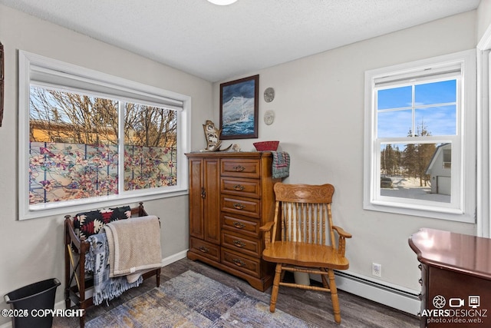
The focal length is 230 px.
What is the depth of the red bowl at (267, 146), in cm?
262.7
